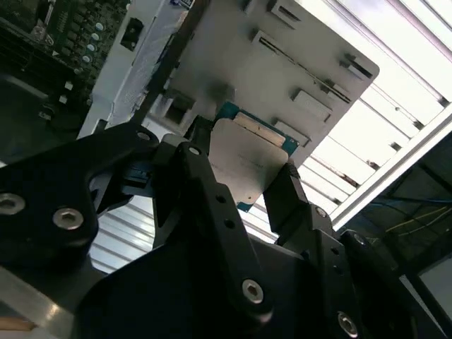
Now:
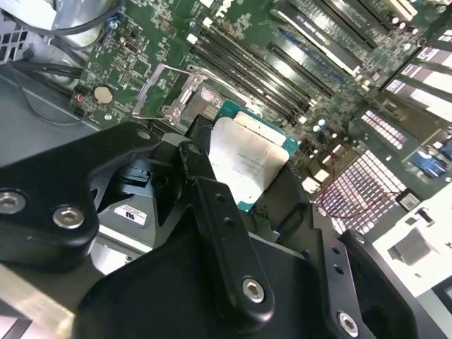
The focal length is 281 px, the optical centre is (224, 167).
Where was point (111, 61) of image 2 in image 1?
out of view
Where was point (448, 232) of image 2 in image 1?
[336, 157]
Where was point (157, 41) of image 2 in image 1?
out of view
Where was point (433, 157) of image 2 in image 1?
out of view
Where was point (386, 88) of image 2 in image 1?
out of view
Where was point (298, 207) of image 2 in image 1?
on the gripper
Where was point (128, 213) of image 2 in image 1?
out of view
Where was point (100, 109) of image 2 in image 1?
out of view
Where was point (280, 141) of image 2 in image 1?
moved
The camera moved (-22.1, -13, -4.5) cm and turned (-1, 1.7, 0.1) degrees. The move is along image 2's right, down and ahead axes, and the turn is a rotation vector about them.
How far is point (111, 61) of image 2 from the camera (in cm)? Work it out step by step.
In image 1: out of view, so can't triangulate
Depth ≈ 30.1 cm
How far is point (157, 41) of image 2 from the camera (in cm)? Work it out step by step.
In image 1: out of view, so can't triangulate
Depth ≈ 29.2 cm
